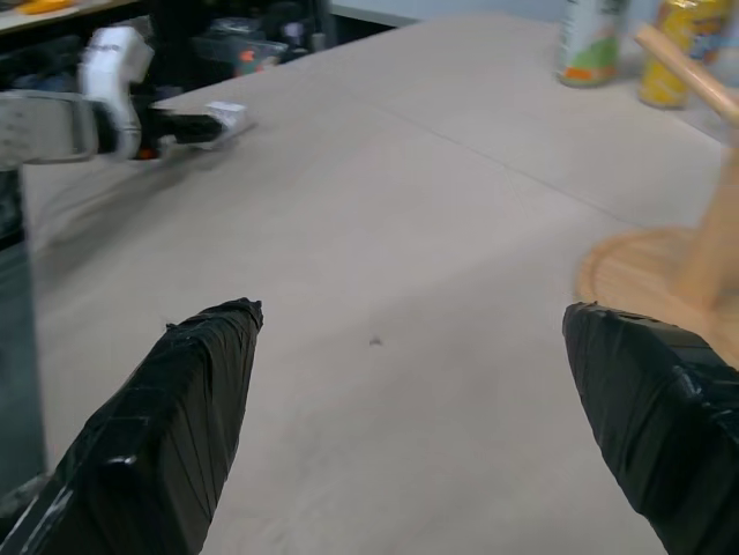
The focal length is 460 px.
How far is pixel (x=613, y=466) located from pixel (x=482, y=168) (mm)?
roughly 355 mm
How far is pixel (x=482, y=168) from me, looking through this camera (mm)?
roughly 403 mm
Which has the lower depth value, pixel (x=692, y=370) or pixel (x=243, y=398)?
pixel (x=692, y=370)
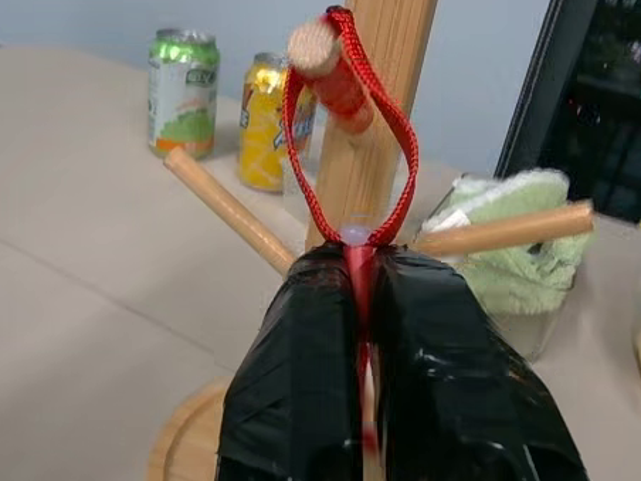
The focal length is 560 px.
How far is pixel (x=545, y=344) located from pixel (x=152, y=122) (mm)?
roughly 379 mm
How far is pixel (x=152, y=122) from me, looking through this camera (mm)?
roughly 513 mm
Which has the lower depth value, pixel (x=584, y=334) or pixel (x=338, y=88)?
pixel (x=338, y=88)
